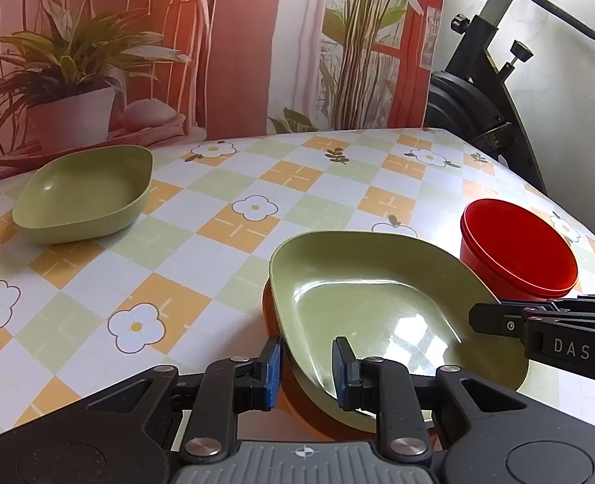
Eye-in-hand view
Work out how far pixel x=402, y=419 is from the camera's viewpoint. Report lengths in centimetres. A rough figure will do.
7 cm, roughly.
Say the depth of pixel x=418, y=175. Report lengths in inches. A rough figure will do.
Somewhere near 17 in.
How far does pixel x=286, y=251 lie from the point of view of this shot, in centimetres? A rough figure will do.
21 cm, roughly.
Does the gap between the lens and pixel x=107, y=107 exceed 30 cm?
yes
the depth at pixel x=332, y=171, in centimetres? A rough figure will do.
42 cm or so.
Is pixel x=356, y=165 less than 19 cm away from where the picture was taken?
no
